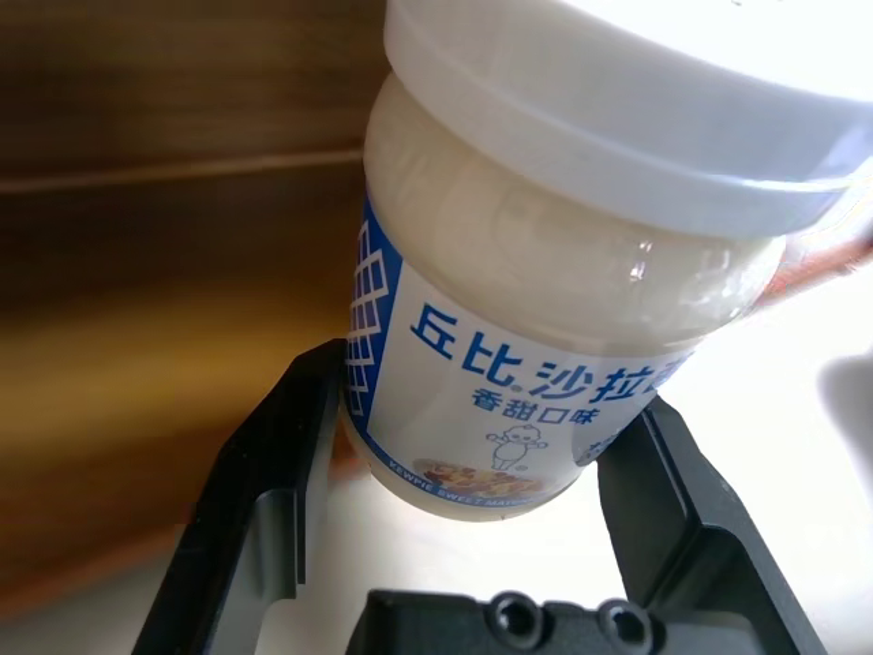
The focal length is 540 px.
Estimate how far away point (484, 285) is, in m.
0.059
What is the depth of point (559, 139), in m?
0.051
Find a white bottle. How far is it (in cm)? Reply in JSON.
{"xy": [589, 184], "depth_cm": 5.2}
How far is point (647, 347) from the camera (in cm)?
6.1
